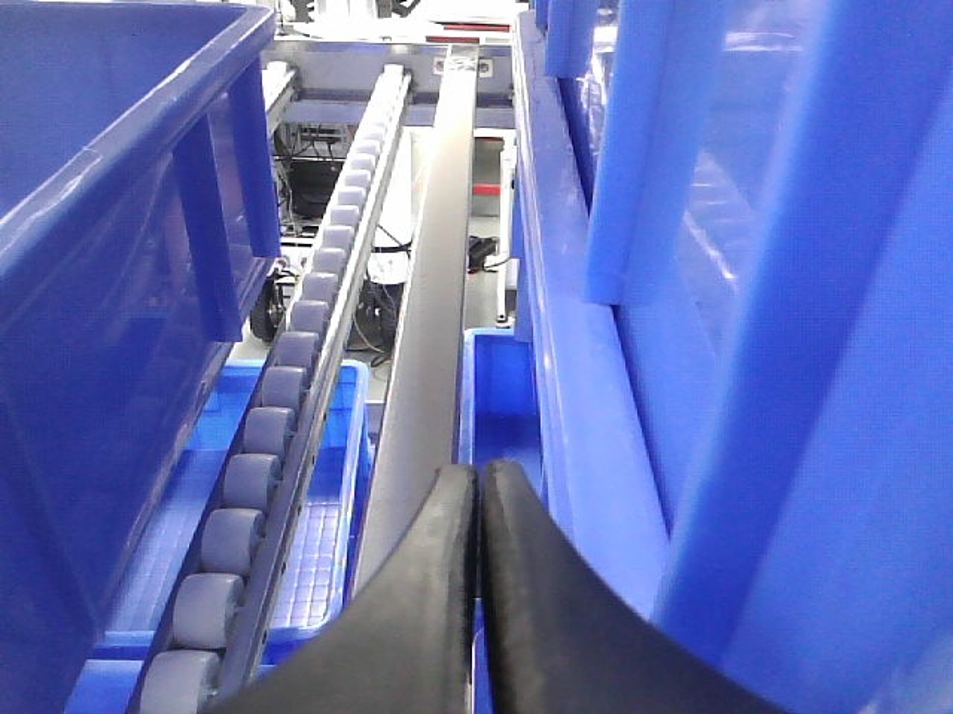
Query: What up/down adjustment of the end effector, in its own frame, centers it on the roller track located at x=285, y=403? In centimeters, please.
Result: Down: 13 centimeters
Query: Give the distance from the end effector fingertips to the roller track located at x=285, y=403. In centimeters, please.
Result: Approx. 34 centimeters
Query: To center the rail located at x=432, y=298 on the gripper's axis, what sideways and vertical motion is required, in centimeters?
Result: Left: 3 centimeters, down: 9 centimeters
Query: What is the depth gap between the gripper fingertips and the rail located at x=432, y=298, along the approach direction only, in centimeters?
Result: Approx. 39 centimeters
